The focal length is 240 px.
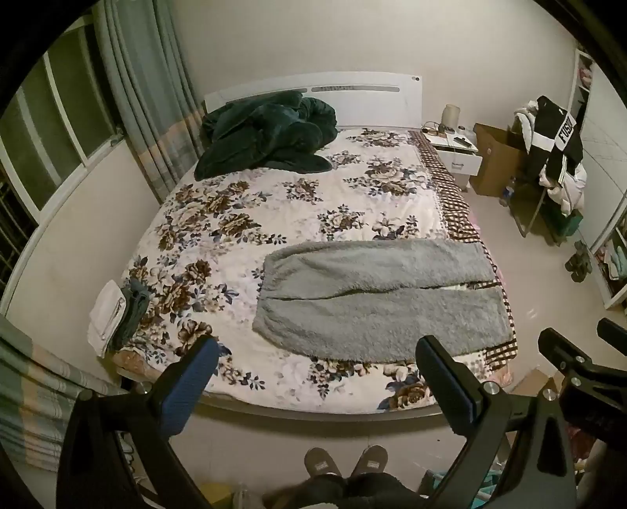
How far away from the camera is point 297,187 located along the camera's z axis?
57.18 inches

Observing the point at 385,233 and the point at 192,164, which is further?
the point at 192,164

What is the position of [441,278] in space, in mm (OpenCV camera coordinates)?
(548, 57, 936)

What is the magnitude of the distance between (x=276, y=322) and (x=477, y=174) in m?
2.489

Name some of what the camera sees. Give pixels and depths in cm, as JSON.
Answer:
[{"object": "white nightstand", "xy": [459, 151], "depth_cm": 179.4}, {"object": "white headboard", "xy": [314, 92], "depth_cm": 185.0}, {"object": "crumpled dark green blanket", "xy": [267, 137], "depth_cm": 146.9}, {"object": "cardboard box", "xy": [492, 161], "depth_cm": 172.1}, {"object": "bed", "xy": [243, 219], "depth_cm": 130.8}]

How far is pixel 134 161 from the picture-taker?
52.95 inches

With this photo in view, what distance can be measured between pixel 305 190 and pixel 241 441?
156.3cm

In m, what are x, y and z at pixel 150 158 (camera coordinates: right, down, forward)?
(-1.288, -0.839, 1.439)

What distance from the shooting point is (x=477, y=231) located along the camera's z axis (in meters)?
1.089

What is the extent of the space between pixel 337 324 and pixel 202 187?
4.483ft

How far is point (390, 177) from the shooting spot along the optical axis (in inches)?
56.97

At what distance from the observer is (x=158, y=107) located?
4.425 ft

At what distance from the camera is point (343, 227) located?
120.2cm

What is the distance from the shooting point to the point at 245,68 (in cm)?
163.9

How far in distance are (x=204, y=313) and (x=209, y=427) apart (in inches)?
31.89

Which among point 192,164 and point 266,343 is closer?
point 266,343

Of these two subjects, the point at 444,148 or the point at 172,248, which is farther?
the point at 444,148

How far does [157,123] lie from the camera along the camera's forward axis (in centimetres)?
139.9
